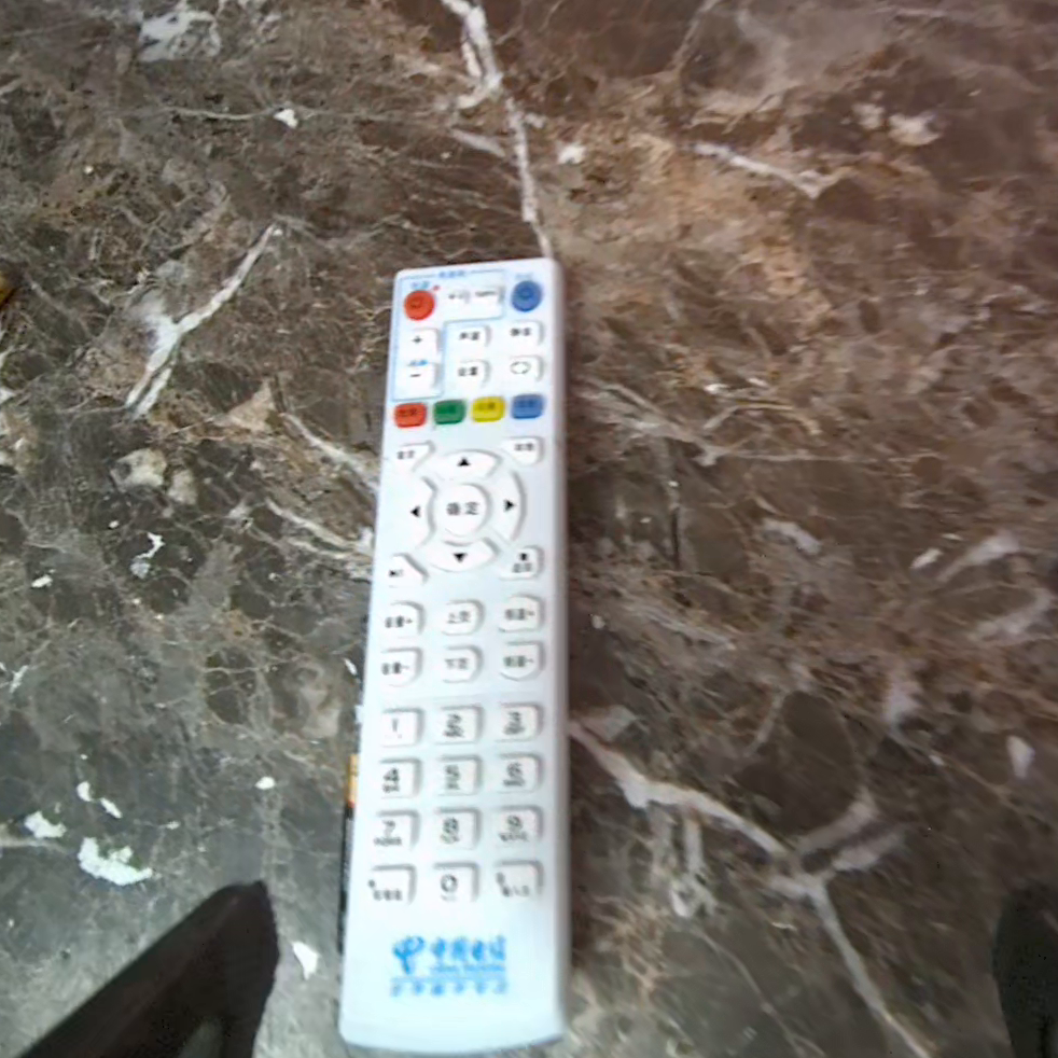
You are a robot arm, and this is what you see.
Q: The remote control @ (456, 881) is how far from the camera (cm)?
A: 16.3 centimetres
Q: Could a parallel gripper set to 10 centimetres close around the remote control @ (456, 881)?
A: Yes
